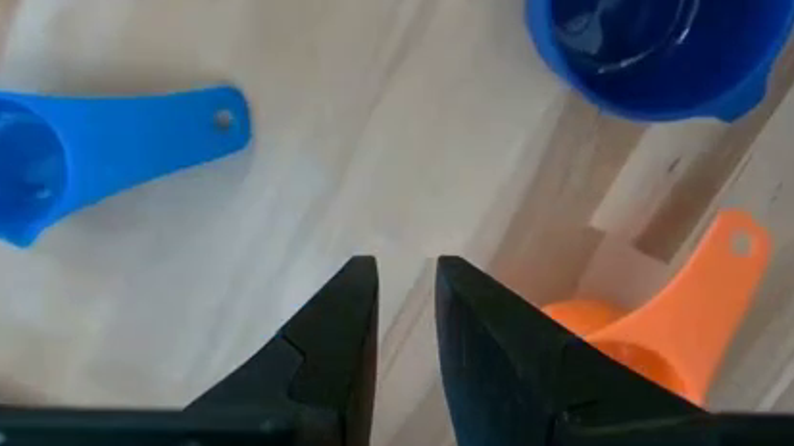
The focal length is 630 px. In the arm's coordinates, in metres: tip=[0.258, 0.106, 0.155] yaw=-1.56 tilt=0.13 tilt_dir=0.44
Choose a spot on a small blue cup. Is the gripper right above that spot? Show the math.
Small blue cup: pixel (27, 162)
Where the gripper would land: (401, 134)
Gap right in the image ≈ -0.166 m
Gap up in the image ≈ -0.012 m
Image right, in the arm's axes = (cos(yaw), sin(yaw)) = (cos(-1.56), sin(-1.56)) = (0.011, -1.000)
Image up, in the arm's axes = (-sin(yaw), cos(yaw)) = (1.000, 0.011)
Move = gap right · image right + gap up · image up = -0.166 · (0.011, -1.000) + (-0.012) · (1.000, 0.011) = (-0.014, 0.166) m
New position = tip + move = (0.258, 0.106) + (-0.014, 0.166) = (0.244, 0.272) m
Length of the move = √((-0.014)² + 0.166²) = 0.167 m
Lined up (within 0.02 m)? 0.167 ≥ 0.02, so no
